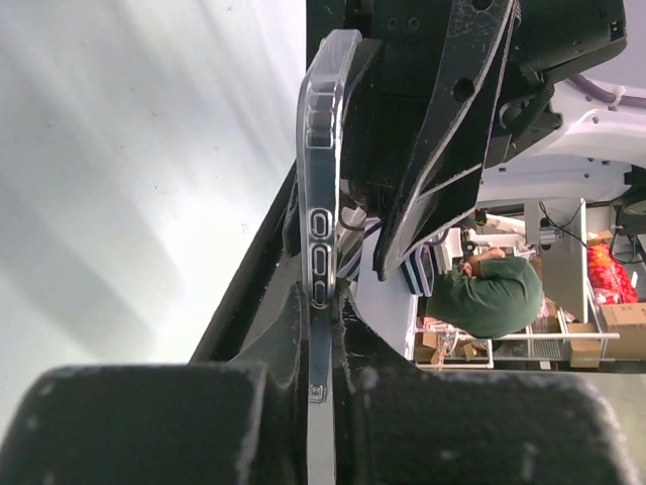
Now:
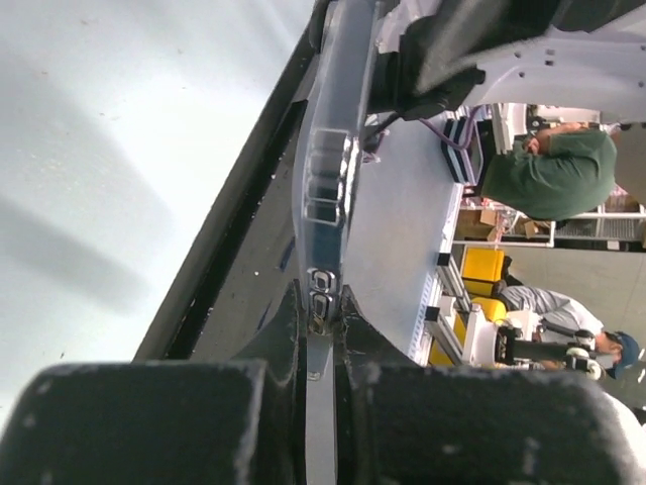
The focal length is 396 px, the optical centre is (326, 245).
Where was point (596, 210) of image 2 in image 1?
[524, 331]
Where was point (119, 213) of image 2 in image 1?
[157, 278]
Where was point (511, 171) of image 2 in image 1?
[450, 291]
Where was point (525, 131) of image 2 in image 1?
[461, 254]
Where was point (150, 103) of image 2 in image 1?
[192, 185]
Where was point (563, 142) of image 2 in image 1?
[492, 266]
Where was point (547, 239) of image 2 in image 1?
[486, 361]
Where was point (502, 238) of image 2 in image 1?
[444, 361]
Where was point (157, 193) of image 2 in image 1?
[189, 264]
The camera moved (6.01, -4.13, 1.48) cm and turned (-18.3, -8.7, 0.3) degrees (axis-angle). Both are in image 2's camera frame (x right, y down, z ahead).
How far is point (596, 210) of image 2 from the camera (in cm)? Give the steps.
In image 1: (524, 331)
Lens distortion: small
With the camera's turn undone = (524, 331) rotated by (18.3, 8.7, -0.3) degrees = (602, 204)
Disparity in x = 602 - 596 = 6 px, too small to triangulate
Depth ≈ 380.8 cm
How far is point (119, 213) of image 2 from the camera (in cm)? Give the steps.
In image 1: (157, 278)
Lens distortion: small
With the camera's turn undone = (157, 278) rotated by (18.3, 8.7, -0.3) degrees = (221, 152)
Disparity in x = 221 - 119 = 102 px
Pixels from centre = 221 - 326 = -105 px
Depth = (focal length · move right - pixels from centre · move ahead) / disparity = (396 · 6.01 - (-105) · 1.48) / 102 = (2379.96 - (-155.4)) / 102 = 2535.36 / 102 = 24.9 cm
